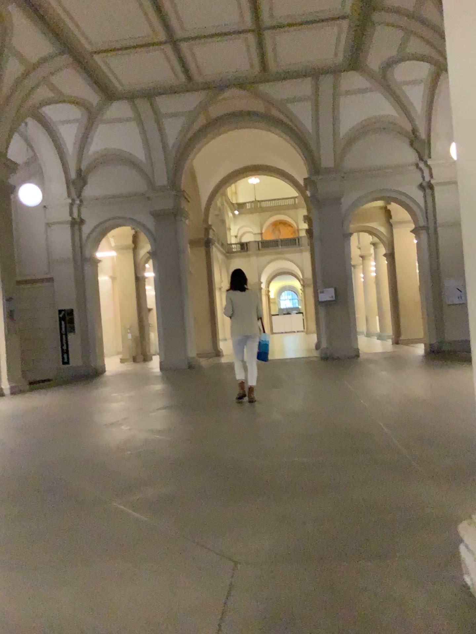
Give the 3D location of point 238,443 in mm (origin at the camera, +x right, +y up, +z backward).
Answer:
(-8, -1057, -4336)

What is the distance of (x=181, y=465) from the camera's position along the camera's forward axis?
149 inches

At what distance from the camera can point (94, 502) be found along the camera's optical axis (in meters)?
3.08

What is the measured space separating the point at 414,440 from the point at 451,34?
2.98m

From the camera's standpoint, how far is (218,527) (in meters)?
2.57

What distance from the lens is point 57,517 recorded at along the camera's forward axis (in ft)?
9.45

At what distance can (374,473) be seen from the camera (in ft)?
10.7

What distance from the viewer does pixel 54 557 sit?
93.3 inches

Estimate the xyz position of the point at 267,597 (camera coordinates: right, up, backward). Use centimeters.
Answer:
(10, -101, -189)

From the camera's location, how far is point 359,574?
199 cm

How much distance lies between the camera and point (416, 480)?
10.0ft

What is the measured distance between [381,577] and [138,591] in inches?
36.1

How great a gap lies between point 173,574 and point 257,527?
54 cm

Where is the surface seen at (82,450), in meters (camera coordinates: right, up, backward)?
(-1.33, -1.14, -4.44)

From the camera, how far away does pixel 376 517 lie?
8.30 feet
